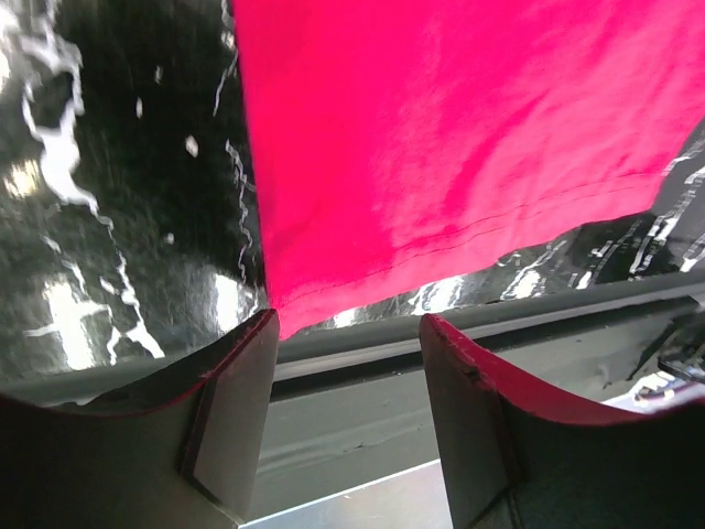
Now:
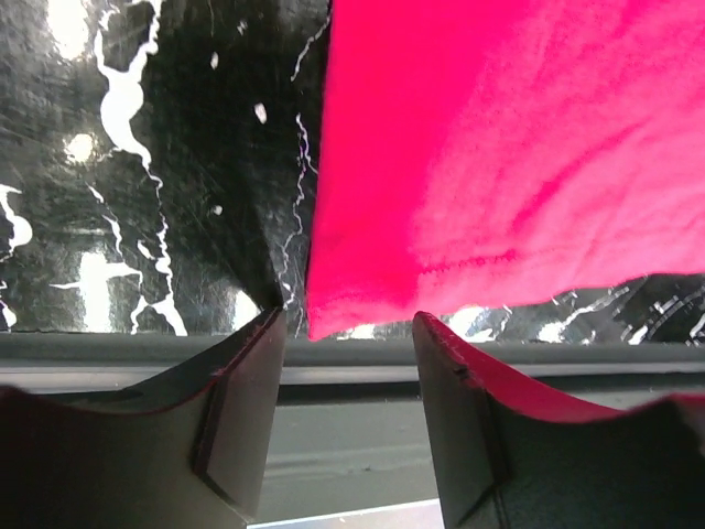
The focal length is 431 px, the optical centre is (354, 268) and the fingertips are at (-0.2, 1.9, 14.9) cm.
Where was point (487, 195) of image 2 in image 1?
[416, 182]
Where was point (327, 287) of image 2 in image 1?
[286, 289]
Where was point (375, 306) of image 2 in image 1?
[335, 298]
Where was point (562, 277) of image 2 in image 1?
[501, 242]
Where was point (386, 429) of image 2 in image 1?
[372, 406]
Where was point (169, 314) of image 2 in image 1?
[143, 340]
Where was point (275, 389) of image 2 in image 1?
[268, 387]
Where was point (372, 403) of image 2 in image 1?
[357, 385]
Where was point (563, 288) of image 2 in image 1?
[504, 251]
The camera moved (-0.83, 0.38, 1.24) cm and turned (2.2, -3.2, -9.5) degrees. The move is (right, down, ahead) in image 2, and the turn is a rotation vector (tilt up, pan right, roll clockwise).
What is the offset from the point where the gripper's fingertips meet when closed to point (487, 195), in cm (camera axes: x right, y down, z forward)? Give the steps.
Same point in image 1: (416, 182)
Lens distortion: small
Without the rotation = (416, 182) rotated by (-2.2, 3.2, 9.5) degrees = (452, 212)
Parallax in x = 452 - 487 = -35 px
Pixels from centre = 452 - 354 = 98 px
Depth = (focal length · move right - pixels from centre · move ahead) / parallax = (431 · (-0.83) - 98 · 1.24) / (-35) = (-357.73 - 121.52) / (-35) = -479.25 / (-35) = 13.7 cm
Right of the camera = (x - centre x) · depth / focal length = (487 - 354) · 13.7 / 431 = 4.2 cm
Down from the camera = (y - centre y) · depth / focal length = (195 - 268) · 13.7 / 431 = -2.3 cm
Offset = (right, down, depth) - fingertips = (4.2, -2.3, 13.7) - (-0.2, 1.9, 14.9) = (4.4, -4.2, -1.2) cm
Would the fingertips close on that exact spot? no
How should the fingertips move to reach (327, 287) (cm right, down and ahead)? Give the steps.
Same point in image 1: (286, 289)
Lens distortion: small
Without the rotation = (286, 289) rotated by (-2.2, 3.2, 9.5) degrees = (306, 296)
Parallax in x = 306 - 327 = -21 px
Pixels from centre = 306 - 354 = -48 px
Depth = (focal length · move right - pixels from centre · move ahead) / parallax = (431 · (-0.83) - (-48) · 1.24) / (-21) = (-357.73 - (-59.52)) / (-21) = -298.21 / (-21) = 14.2 cm
Right of the camera = (x - centre x) · depth / focal length = (327 - 354) · 14.2 / 431 = -0.9 cm
Down from the camera = (y - centre y) · depth / focal length = (287 - 268) · 14.2 / 431 = 0.6 cm
Offset = (right, down, depth) - fingertips = (-0.9, 0.6, 14.2) - (-0.2, 1.9, 14.9) = (-0.7, -1.3, -0.7) cm
Would the fingertips close on that exact spot? maybe
